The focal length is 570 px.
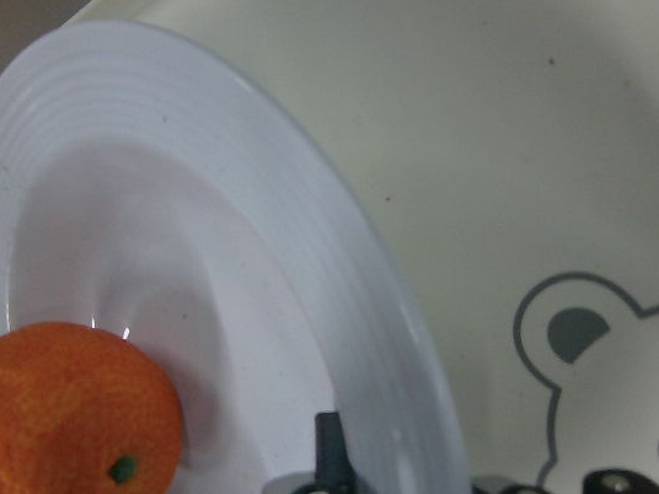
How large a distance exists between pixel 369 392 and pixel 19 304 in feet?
0.514

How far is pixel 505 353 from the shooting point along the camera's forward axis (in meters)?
0.175

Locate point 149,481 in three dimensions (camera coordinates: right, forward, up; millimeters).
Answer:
(-54, 171, -71)

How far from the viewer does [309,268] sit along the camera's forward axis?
12.1cm

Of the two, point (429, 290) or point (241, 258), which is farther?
point (429, 290)

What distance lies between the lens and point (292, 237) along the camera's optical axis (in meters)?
0.122

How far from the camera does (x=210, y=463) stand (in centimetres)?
19.0

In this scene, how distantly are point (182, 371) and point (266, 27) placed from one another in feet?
0.418

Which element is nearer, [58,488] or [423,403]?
[423,403]

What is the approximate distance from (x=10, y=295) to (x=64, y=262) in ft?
0.093

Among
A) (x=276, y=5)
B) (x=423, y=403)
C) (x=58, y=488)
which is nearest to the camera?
(x=423, y=403)

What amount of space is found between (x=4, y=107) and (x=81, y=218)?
0.134 feet

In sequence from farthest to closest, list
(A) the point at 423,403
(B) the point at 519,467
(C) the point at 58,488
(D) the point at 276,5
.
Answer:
(D) the point at 276,5 → (B) the point at 519,467 → (C) the point at 58,488 → (A) the point at 423,403

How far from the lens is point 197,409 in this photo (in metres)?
0.189

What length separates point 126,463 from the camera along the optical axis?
0.536ft

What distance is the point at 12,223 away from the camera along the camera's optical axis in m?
0.195

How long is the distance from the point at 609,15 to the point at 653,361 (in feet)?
0.300

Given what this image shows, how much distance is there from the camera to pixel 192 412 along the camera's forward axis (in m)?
0.191

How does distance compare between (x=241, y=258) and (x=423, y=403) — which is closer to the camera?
(x=423, y=403)

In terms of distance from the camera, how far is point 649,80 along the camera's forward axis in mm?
146

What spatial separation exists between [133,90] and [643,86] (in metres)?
0.129

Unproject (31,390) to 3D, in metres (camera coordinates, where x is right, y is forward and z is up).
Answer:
(-0.082, 0.155, -0.039)

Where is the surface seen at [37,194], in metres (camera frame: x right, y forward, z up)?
(-0.095, 0.184, 0.017)
